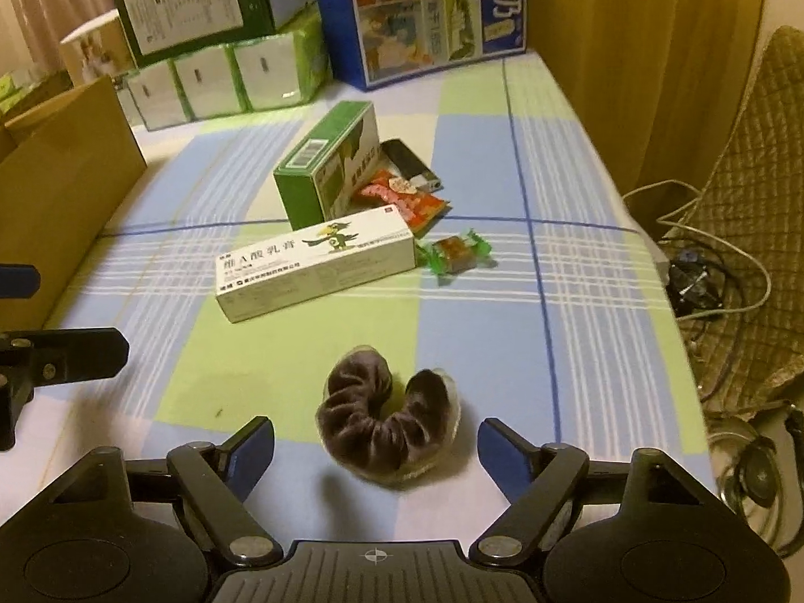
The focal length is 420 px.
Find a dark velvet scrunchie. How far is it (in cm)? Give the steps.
Pixel: (389, 423)
Opposite edges: (323, 398), (453, 442)
Span in pixels = √((453 - 323)² + (442 - 398)²) = 137 px
Real span ≈ 5.8 cm
Depth = focal length · real span / span in pixels = 420 · 5.8 / 137 = 17.8 cm
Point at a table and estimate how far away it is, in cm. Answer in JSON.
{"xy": [490, 328], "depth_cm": 23.7}
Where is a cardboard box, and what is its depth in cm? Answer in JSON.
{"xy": [45, 215], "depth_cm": 27.5}
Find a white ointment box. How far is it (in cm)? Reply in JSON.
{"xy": [315, 271], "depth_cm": 25.3}
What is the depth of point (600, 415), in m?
0.194
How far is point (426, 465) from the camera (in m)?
0.172
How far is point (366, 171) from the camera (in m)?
0.324
